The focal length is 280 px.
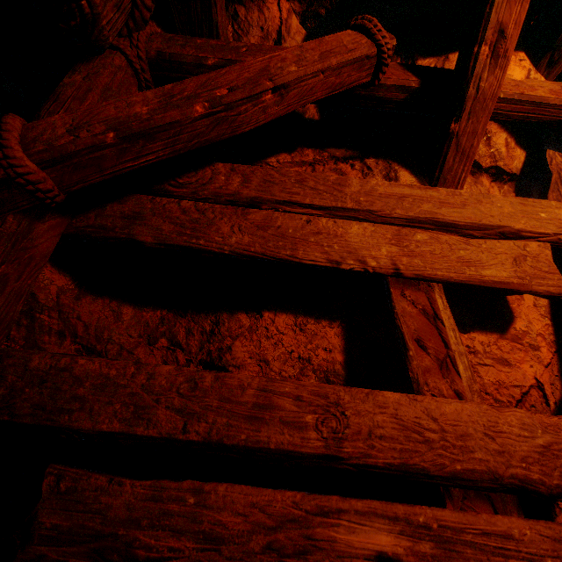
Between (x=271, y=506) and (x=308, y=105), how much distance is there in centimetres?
218

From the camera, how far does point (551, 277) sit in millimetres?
1181

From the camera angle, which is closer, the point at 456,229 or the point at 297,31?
the point at 456,229

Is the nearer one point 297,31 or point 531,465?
point 531,465

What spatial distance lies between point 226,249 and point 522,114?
1759 millimetres

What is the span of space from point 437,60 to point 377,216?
3.97 ft

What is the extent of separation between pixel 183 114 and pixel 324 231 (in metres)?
0.69

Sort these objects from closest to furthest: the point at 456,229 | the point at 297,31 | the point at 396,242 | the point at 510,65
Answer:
the point at 396,242, the point at 456,229, the point at 510,65, the point at 297,31

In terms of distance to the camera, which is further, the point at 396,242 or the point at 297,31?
the point at 297,31

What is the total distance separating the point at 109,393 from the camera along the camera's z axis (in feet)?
2.91

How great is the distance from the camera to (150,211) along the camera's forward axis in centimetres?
121

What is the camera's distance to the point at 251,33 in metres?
1.79

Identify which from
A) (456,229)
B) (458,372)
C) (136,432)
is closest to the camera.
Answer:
(136,432)

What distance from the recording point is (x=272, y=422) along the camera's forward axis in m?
0.88

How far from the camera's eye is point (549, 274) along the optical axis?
46.8 inches

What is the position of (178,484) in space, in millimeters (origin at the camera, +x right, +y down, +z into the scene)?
(-295, 585, 809)

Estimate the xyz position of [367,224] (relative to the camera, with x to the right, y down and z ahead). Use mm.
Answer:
(384, -251, 1247)

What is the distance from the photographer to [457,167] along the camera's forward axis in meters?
1.45

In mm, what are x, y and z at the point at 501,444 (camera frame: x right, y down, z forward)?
(698, 517, 888)

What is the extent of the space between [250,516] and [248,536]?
0.04 metres

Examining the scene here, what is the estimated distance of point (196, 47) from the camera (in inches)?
58.0

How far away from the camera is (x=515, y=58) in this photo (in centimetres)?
151

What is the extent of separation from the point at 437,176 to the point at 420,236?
488 mm
